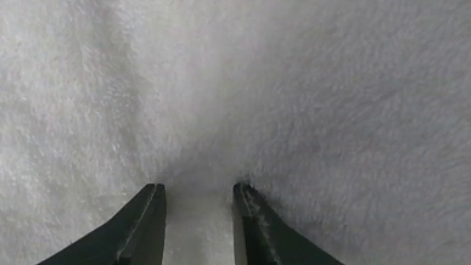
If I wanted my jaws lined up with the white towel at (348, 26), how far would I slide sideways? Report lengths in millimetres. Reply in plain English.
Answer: The left-right offset of the white towel at (348, 26) with respect to the end effector is 38 millimetres to the right.
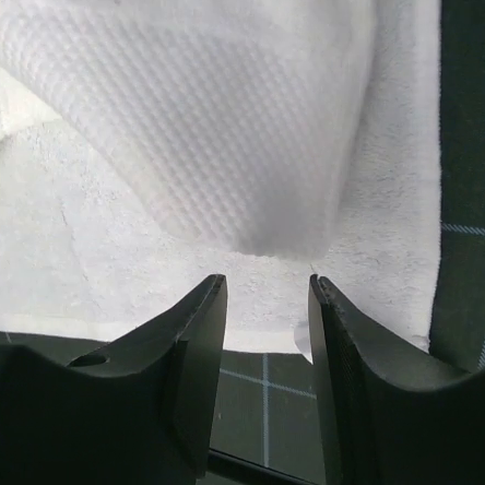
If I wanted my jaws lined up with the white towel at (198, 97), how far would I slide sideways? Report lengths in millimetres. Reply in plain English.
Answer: The left-right offset of the white towel at (198, 97) with respect to the end effector is 24 millimetres to the left.
